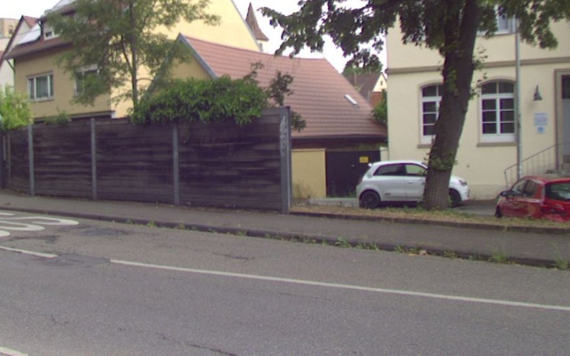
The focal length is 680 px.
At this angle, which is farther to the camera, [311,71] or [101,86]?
[311,71]

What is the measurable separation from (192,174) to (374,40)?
5.56 metres

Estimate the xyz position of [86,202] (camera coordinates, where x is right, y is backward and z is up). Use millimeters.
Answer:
(-5176, -17178, -626)

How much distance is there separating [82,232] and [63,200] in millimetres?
5873

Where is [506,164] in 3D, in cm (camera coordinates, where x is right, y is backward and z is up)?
(752, -2511, 49)

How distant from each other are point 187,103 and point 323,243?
5.38 m

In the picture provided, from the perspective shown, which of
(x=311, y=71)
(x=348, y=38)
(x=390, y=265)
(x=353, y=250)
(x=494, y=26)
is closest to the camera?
(x=390, y=265)

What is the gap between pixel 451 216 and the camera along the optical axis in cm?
1237

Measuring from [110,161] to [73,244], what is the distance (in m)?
5.88

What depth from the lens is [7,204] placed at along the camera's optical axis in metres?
16.3

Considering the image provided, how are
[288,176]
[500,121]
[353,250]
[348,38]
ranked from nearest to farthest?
[353,250] < [288,176] < [348,38] < [500,121]

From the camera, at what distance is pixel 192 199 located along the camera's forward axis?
588 inches

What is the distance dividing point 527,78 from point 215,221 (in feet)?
52.3

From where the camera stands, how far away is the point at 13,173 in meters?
20.9

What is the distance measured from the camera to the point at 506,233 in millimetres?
10660

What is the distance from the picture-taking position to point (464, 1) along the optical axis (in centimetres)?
1503

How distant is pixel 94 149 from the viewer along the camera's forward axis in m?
16.9

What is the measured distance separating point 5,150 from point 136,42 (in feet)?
30.6

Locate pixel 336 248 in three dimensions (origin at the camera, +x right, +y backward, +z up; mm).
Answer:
(702, -10165, -987)

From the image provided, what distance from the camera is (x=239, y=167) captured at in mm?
14143

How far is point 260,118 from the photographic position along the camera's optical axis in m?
13.8

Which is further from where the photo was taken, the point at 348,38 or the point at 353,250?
the point at 348,38
